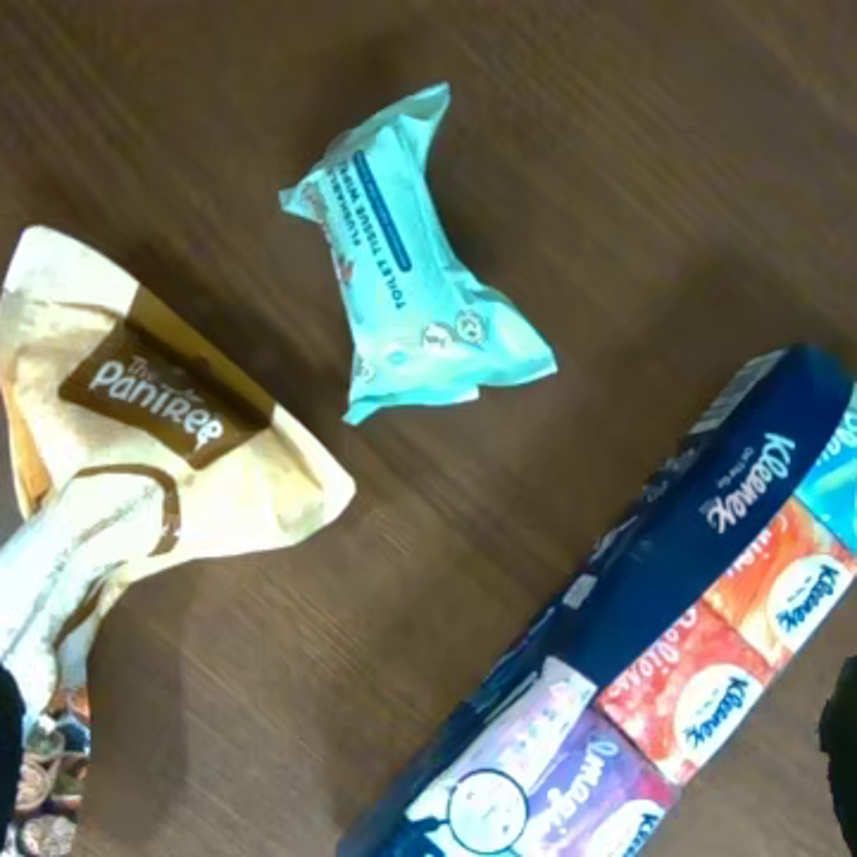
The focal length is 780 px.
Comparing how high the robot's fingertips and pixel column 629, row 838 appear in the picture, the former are higher.
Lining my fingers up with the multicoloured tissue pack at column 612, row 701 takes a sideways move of 2.2 inches to the right.
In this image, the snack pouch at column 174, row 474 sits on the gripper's left.
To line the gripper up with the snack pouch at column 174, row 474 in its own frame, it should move 3.8 inches to the left and 2.4 inches down.
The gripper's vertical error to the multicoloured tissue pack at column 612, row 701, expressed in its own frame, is 5.1 inches down.
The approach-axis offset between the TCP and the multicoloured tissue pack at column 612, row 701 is 5.0 inches.
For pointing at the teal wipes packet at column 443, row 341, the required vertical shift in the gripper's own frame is down.
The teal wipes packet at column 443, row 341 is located 7.9 inches from the end effector's fingertips.
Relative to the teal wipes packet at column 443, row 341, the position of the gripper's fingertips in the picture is lower.
